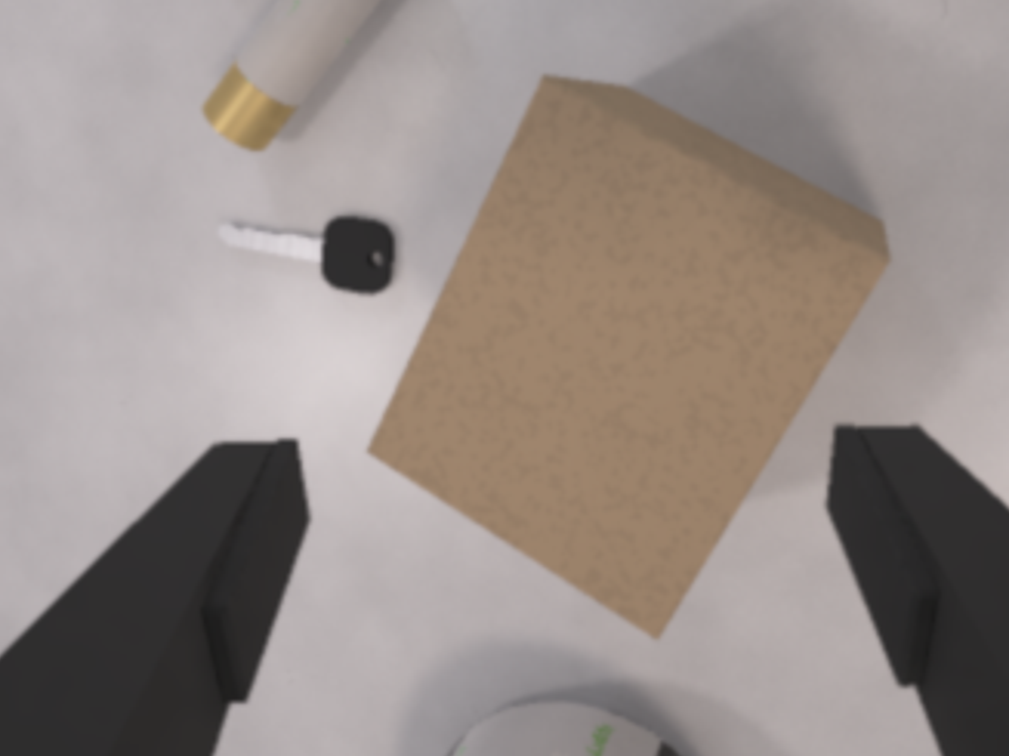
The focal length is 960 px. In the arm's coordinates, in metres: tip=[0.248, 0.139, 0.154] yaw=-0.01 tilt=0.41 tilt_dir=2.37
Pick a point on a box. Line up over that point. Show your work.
Box: at (624, 340)
Where the gripper would land: (670, 348)
Offset right in the picture: about -0.008 m
Offset up in the picture: about 0.001 m
Picture right, in the arm's axes = (cos(yaw), sin(yaw)) = (cos(-0.01), sin(-0.01)) = (1.000, -0.010)
Picture up, in the arm's axes = (-sin(yaw), cos(yaw)) = (0.010, 1.000)
Move = offset right * picture right + offset up * picture up = -0.008 * (1.000, -0.010) + 0.001 * (0.010, 1.000) = (-0.008, 0.001) m
Target = tip + move = (0.248, 0.139) + (-0.008, 0.001) = (0.240, 0.140) m
Distance to move = sqrt((-0.008)^2 + 0.001^2) = 0.008 m
Lined up before the move (within 0.02 m)? 0.008 < 0.02, so yes
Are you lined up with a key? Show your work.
Key: at (334, 251)
Where the gripper would land: (670, 348)
Offset right in the picture: about -0.098 m
Offset up in the picture: about 0.007 m
Picture right, in the arm's axes = (cos(yaw), sin(yaw)) = (cos(-0.01), sin(-0.01)) = (1.000, -0.010)
Picture up, in the arm's axes = (-sin(yaw), cos(yaw)) = (0.010, 1.000)
Move = offset right * picture right + offset up * picture up = -0.098 * (1.000, -0.010) + 0.007 * (0.010, 1.000) = (-0.098, 0.008) m
Target = tip + move = (0.248, 0.139) + (-0.098, 0.008) = (0.150, 0.147) m
Distance to move = sqrt((-0.098)^2 + 0.008^2) = 0.098 m
Lined up (within 0.02 m)? 0.098 >= 0.02, so no
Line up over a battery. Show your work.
Battery: at (310, 23)
Where the gripper would land: (670, 348)
Offset right in the picture: about -0.093 m
Offset up in the picture: about 0.062 m
Picture right, in the arm's axes = (cos(yaw), sin(yaw)) = (cos(-0.01), sin(-0.01)) = (1.000, -0.010)
Picture up, in the arm's axes = (-sin(yaw), cos(yaw)) = (0.010, 1.000)
Move = offset right * picture right + offset up * picture up = -0.093 * (1.000, -0.010) + 0.062 * (0.010, 1.000) = (-0.092, 0.063) m
Target = tip + move = (0.248, 0.139) + (-0.092, 0.063) = (0.156, 0.202) m
Distance to move = sqrt((-0.092)^2 + 0.063^2) = 0.112 m
Lined up before the move (within 0.02 m)? 0.112 >= 0.02, so no
